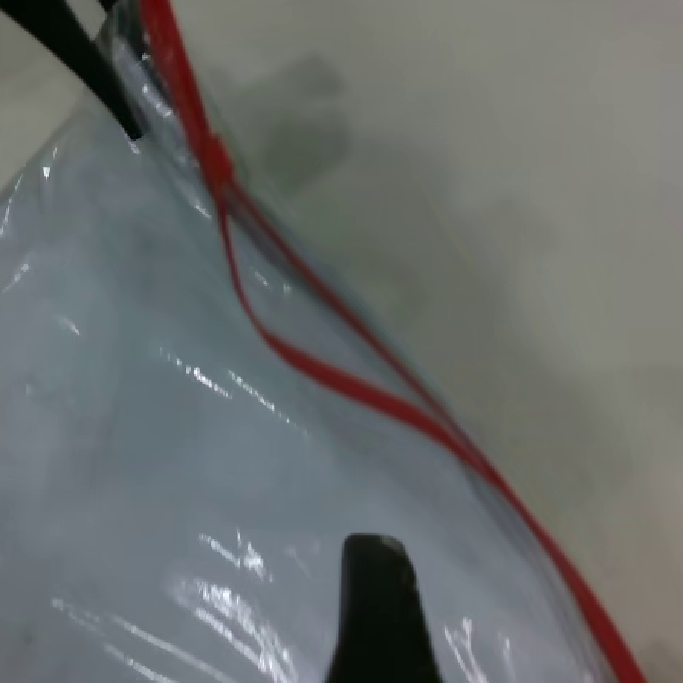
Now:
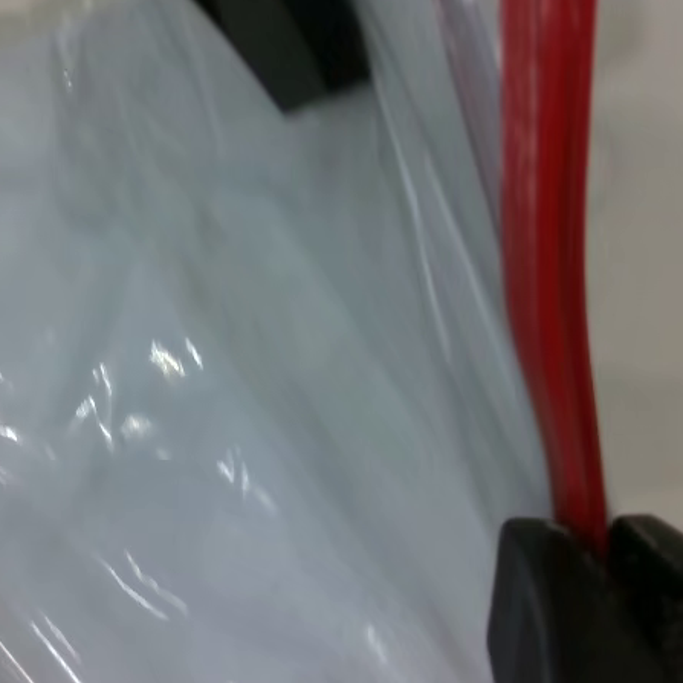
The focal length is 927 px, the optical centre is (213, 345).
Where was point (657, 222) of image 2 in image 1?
[468, 273]
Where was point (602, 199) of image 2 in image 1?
[432, 262]
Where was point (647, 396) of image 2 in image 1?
[474, 383]
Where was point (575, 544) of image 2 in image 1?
on the gripper
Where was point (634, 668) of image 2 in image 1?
on the gripper
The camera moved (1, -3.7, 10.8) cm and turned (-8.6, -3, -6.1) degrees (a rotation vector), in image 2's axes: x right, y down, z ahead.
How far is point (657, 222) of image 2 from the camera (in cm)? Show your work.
Match in image 1: (468, 273)
Lens distortion: small
Without the rotation = (468, 273) rotated by (8.6, 3, 6.1) degrees = (541, 160)
Disparity in x = 541 - 657 = -116 px
Pixels from centre = 541 - 213 = 328 px
Depth = (focal length * move right - pixels from centre * move ahead) / disparity = (927 * 1 - 328 * 10.8) / (-116) = (927 - 3542.4) / (-116) = -2615.4 / (-116) = 22.5 cm
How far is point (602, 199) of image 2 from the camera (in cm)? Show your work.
Match in image 1: (432, 262)
Lens distortion: small
Without the rotation = (432, 262) rotated by (8.6, 3, 6.1) degrees = (505, 144)
Disparity in x = 505 - 602 = -97 px
Pixels from centre = 505 - 213 = 292 px
Depth = (focal length * move right - pixels from centre * move ahead) / disparity = (927 * 1 - 292 * 10.8) / (-97) = (927 - 3153.6) / (-97) = -2226.6 / (-97) = 23.0 cm
